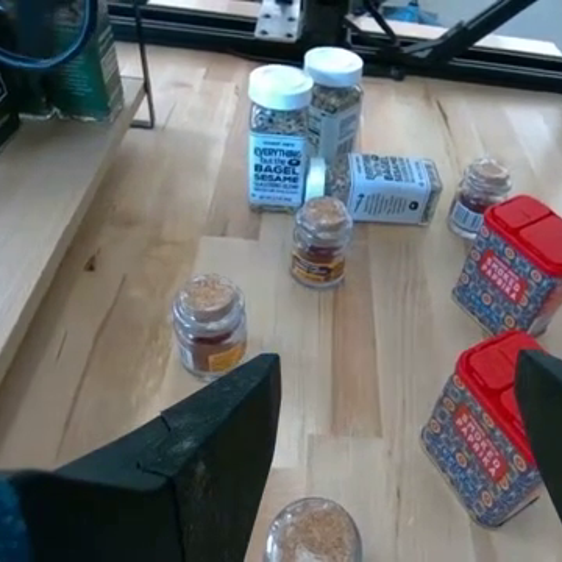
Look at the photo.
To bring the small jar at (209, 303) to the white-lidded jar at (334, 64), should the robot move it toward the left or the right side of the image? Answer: right
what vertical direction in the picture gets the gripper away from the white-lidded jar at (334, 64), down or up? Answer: down
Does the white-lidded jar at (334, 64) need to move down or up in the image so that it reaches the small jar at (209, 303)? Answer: down
